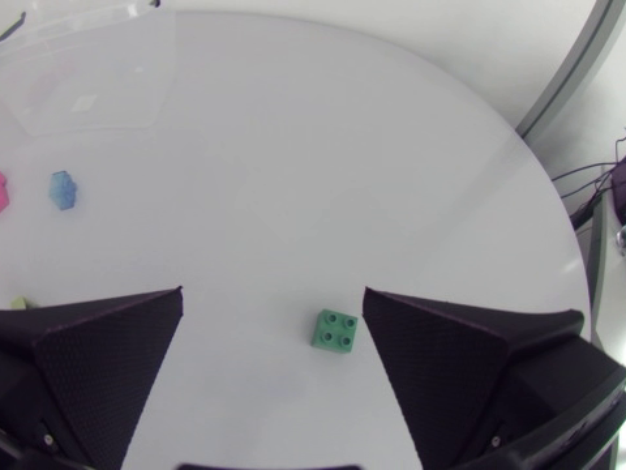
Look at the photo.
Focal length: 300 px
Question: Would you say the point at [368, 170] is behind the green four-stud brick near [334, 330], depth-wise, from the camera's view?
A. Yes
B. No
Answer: A

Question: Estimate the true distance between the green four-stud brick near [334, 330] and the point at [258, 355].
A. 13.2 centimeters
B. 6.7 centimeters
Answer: B

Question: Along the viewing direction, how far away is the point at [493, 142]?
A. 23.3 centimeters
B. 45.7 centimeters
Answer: B

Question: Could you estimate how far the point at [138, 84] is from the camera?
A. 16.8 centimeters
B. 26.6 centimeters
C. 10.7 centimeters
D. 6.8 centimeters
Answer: B

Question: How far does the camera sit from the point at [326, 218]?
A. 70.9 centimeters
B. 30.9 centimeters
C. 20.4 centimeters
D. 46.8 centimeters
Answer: B

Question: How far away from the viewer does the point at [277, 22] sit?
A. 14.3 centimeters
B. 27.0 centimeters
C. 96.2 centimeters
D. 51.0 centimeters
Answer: D

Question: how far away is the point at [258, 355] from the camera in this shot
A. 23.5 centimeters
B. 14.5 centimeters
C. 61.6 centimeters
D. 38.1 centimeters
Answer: A

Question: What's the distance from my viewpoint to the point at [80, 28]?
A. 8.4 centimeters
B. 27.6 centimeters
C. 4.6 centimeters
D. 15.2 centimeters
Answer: D

